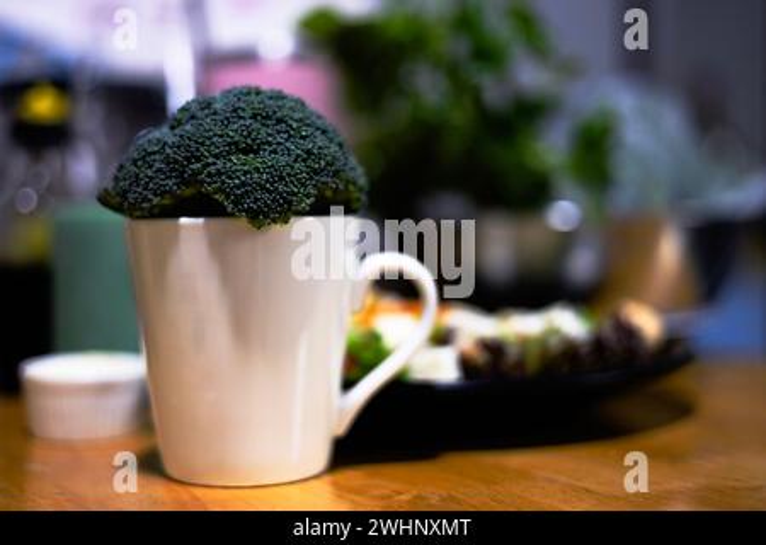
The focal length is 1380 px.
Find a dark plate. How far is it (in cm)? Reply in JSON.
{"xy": [501, 402], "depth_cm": 66.6}
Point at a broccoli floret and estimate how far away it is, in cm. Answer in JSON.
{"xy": [239, 162], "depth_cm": 57.7}
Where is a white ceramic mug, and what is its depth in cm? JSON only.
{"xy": [251, 346], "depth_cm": 59.0}
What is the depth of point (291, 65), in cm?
96.3
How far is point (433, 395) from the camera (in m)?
0.658
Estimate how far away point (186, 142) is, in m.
0.583
